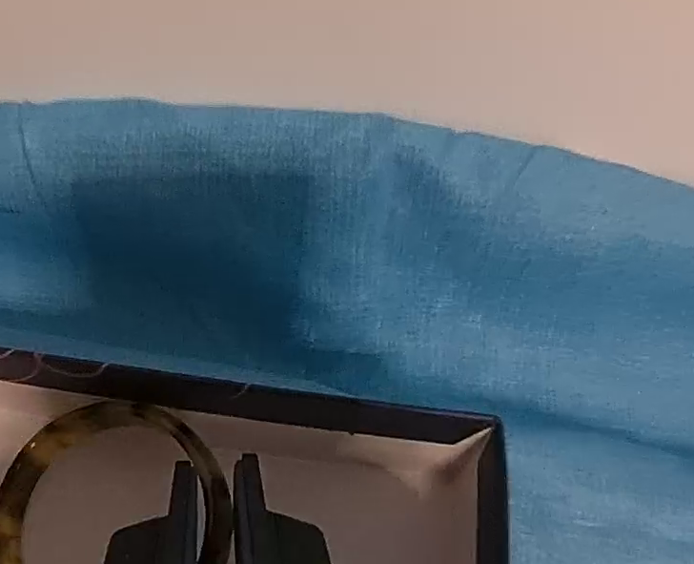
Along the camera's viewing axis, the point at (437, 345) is 7.6 in out.
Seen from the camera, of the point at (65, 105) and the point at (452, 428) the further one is the point at (65, 105).
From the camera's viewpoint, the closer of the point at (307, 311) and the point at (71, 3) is the point at (71, 3).
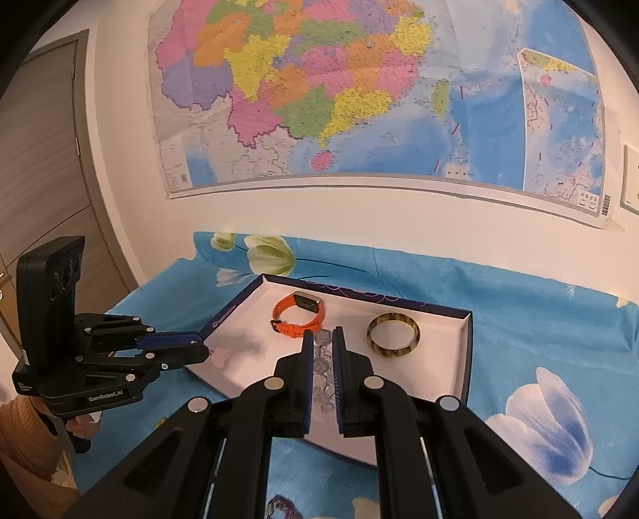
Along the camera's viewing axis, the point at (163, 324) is 13.2 in out.
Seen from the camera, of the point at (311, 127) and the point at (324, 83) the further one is the point at (311, 127).
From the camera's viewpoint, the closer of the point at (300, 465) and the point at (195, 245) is the point at (300, 465).
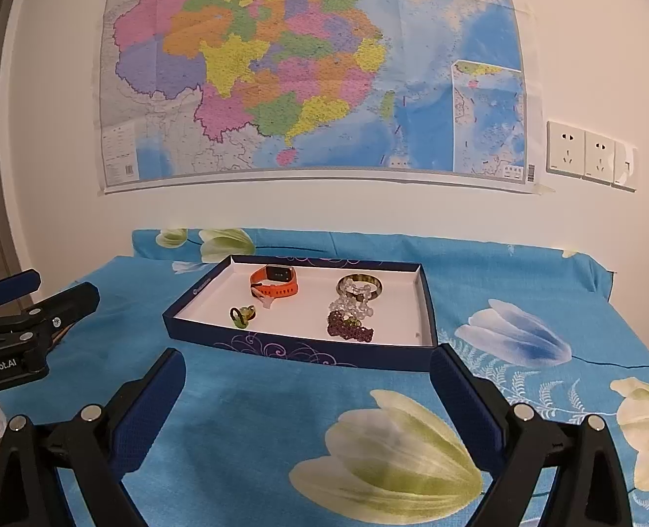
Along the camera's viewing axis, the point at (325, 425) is 8.5 in out.
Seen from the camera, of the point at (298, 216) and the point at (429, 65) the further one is the point at (298, 216).
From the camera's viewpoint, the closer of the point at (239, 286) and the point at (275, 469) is the point at (275, 469).
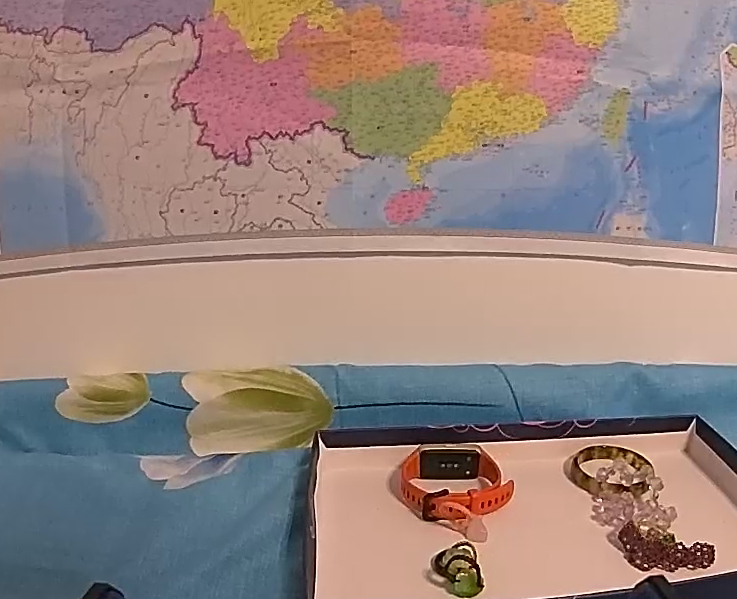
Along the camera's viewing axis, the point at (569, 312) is 19.9 in out.
